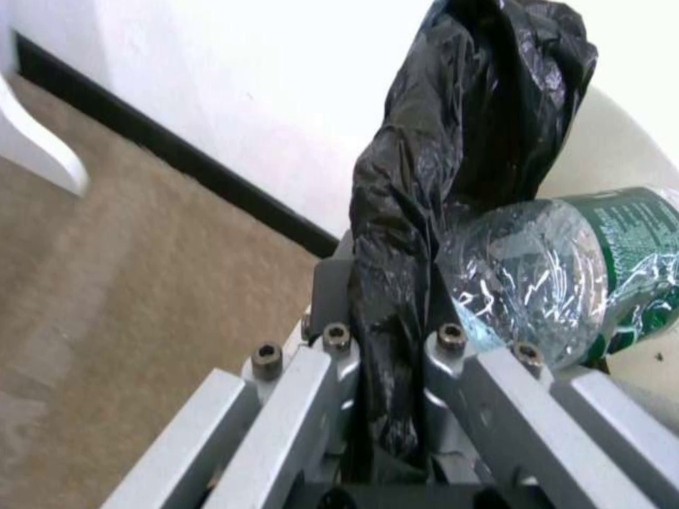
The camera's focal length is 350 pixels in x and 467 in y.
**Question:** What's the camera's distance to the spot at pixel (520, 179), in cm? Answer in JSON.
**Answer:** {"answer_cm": 15.2}

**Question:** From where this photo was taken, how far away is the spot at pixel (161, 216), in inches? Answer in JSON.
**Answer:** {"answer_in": 21.6}

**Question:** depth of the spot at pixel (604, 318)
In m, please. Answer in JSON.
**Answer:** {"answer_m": 0.145}

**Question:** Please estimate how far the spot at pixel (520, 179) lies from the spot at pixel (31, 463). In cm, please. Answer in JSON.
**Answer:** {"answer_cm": 49.7}

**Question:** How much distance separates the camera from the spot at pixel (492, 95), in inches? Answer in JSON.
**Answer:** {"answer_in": 5.4}

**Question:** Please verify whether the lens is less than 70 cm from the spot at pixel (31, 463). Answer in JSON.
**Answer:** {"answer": true}

